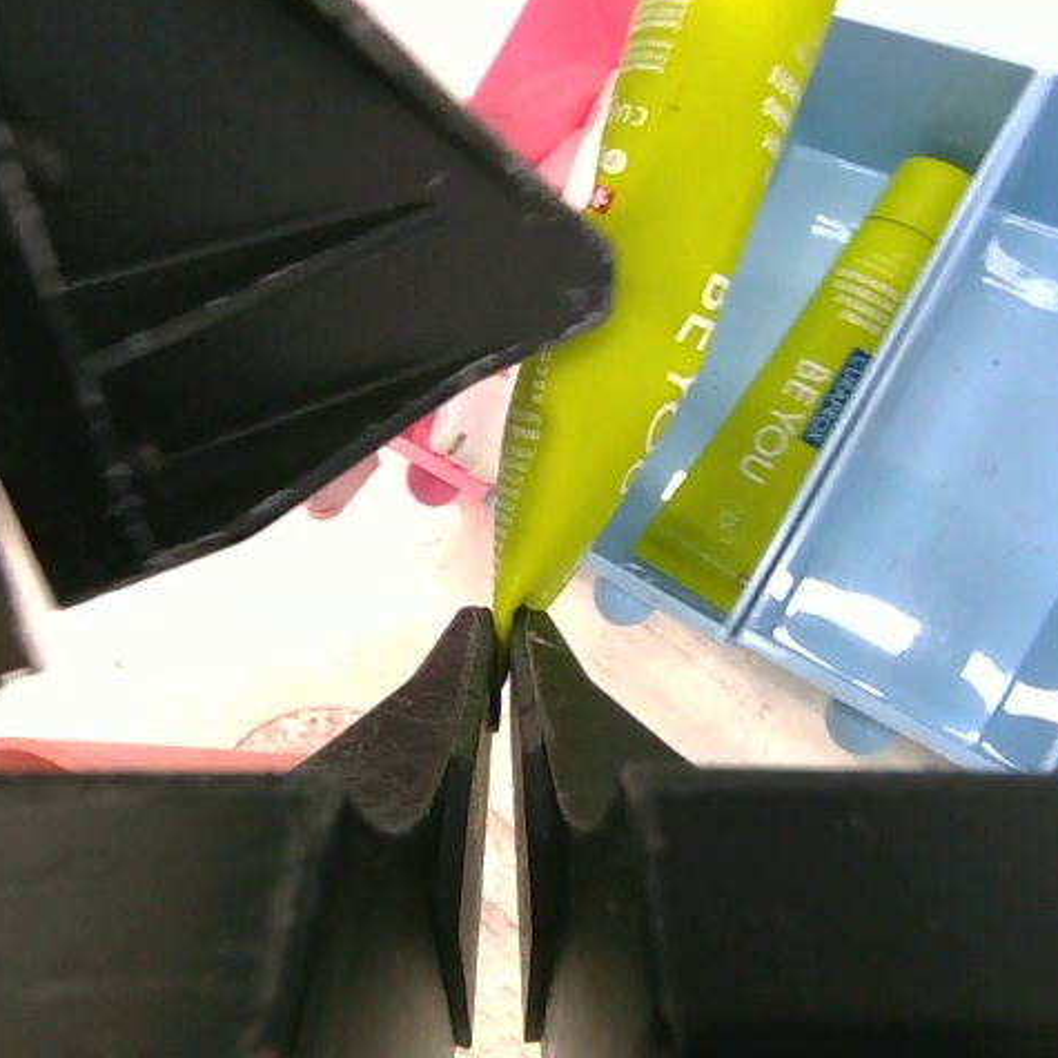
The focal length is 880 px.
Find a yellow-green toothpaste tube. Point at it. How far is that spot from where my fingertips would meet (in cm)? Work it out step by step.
Where the fingertips would meet: at (499, 631), depth ≈ 14.9 cm
Yellow-green toothpaste tube: at (716, 524), depth ≈ 27.9 cm
Ahead = object depth - fingertip depth = 27.9 - 14.9 = 13.0 cm
Right of the fingertips ≈ 6.6 cm
Down from the fingertips ≈ -1.7 cm
Total distance = √(ahead² + right² + down²) = √(13.0² + 6.6² + (-1.7)²) = 14.7 cm
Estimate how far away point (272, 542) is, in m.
0.348
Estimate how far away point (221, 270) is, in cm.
9.0
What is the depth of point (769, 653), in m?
0.212
